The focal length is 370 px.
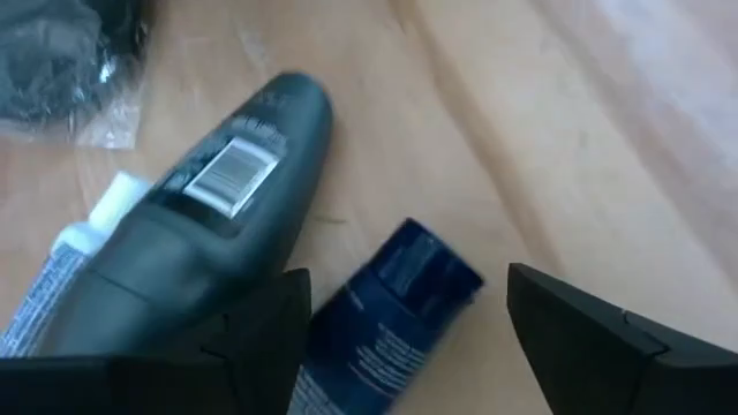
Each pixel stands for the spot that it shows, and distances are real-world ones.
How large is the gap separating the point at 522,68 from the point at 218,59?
0.120 meters

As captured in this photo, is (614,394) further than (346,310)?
No

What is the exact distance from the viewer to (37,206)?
14.2cm

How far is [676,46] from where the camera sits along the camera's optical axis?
0.133 meters

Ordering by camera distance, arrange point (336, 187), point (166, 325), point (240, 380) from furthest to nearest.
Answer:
point (336, 187), point (166, 325), point (240, 380)

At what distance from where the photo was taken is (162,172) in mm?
141

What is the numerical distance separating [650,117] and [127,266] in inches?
6.48

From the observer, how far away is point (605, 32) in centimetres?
13.7

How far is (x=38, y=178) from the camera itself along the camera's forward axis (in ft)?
0.477

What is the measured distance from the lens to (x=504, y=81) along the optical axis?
0.136 metres

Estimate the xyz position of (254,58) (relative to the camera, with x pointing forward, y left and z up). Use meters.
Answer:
(0.151, 0.048, 0.062)

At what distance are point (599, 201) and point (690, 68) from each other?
61 mm

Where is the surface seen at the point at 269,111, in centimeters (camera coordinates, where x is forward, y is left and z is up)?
(11.7, 3.2, 3.2)

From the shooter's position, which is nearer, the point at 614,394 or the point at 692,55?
the point at 614,394

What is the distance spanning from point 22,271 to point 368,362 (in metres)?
0.135

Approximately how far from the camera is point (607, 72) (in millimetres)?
133

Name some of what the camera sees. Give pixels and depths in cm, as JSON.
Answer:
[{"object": "dark-grey bottle", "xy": [209, 232], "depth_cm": 9.5}, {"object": "small dark-blue tube", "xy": [398, 304], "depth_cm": 9.4}]

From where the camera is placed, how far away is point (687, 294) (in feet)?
0.363
